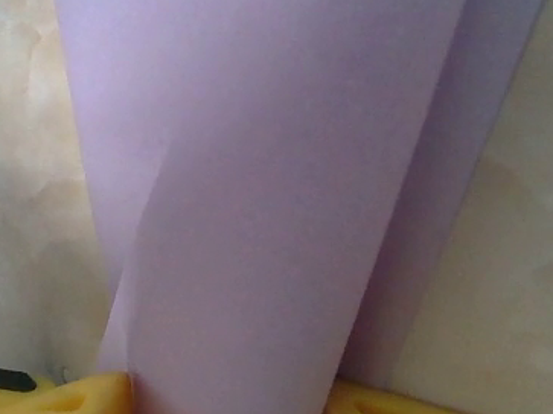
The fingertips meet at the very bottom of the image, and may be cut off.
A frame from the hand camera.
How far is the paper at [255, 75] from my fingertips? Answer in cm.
Something like 5.3 cm.
